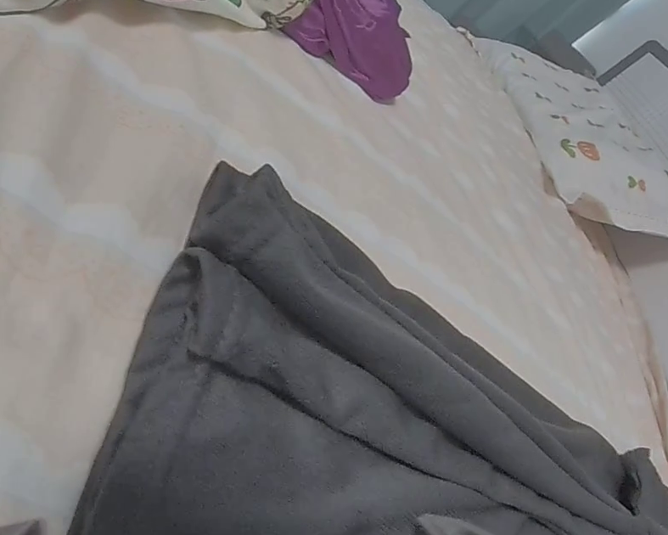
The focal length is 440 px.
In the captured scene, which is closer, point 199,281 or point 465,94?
point 199,281

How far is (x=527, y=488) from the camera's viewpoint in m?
0.199

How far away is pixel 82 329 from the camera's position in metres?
0.104

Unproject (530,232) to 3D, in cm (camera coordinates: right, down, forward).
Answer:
(22.2, -4.1, 49.6)

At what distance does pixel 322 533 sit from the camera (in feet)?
0.378

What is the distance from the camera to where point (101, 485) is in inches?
3.23

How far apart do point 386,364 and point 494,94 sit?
86.3cm

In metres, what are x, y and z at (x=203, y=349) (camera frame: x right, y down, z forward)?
(-0.035, 0.022, 0.114)

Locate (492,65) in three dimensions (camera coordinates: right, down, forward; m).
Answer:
(0.400, -0.488, 1.047)

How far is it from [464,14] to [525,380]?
159.3 centimetres

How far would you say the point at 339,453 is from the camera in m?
0.134

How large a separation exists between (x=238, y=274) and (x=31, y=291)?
6.0 cm

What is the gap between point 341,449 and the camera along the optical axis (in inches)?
5.31

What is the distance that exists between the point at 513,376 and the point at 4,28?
0.305 metres

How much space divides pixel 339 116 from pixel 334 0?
10.4 centimetres

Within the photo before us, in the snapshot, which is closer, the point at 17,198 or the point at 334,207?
the point at 17,198

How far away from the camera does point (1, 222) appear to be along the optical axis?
100mm

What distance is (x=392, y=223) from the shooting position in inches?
10.04

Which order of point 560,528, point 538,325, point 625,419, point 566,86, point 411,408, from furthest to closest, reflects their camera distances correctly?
point 566,86 → point 625,419 → point 538,325 → point 560,528 → point 411,408

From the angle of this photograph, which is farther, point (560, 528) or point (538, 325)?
point (538, 325)

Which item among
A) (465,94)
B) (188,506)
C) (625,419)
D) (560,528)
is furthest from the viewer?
(465,94)

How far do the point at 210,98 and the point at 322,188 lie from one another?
69mm

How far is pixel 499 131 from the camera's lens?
70.3cm
